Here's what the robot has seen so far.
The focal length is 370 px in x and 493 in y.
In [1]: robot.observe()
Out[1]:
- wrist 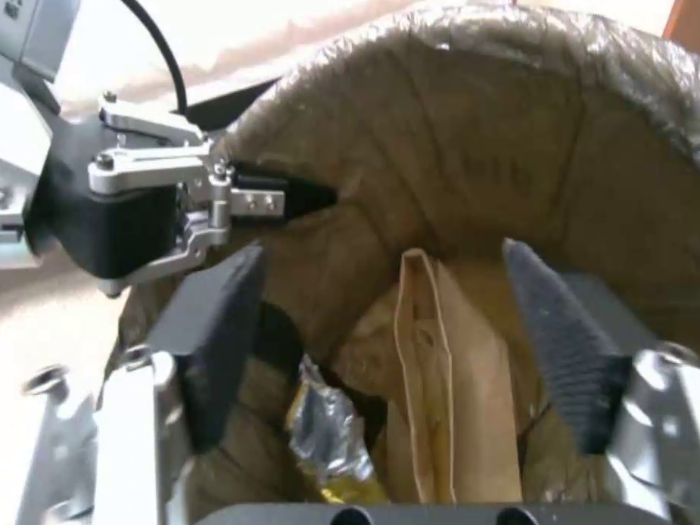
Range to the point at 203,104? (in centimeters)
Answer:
roughly 76.4 cm
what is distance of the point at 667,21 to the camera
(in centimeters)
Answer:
roughly 63.5 cm
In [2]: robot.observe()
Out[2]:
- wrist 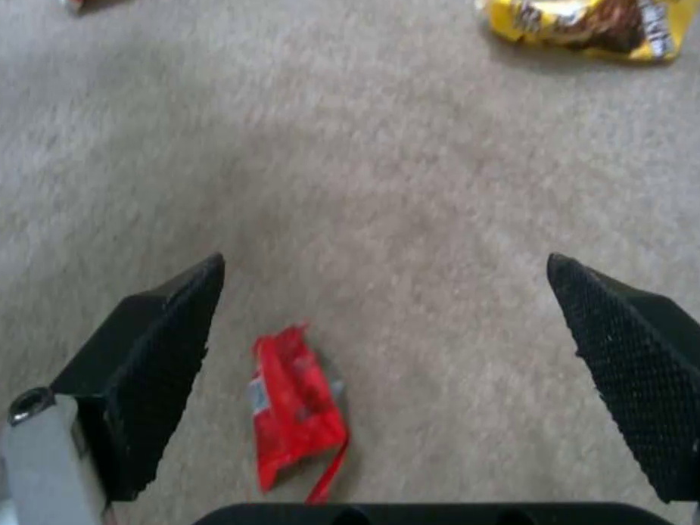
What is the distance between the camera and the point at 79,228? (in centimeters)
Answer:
roughly 24.7 cm
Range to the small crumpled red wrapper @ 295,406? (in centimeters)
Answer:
roughly 17.7 cm
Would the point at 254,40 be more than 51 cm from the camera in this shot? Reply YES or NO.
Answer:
NO
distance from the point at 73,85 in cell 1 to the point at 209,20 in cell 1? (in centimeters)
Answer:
roughly 25.3 cm
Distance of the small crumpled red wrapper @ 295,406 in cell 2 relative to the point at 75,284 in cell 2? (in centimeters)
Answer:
roughly 15.9 cm
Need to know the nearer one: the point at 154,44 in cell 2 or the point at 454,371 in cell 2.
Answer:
the point at 454,371 in cell 2
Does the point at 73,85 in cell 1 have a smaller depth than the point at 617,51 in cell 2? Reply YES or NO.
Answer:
NO
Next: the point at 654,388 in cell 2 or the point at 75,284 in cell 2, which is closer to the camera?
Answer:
the point at 654,388 in cell 2
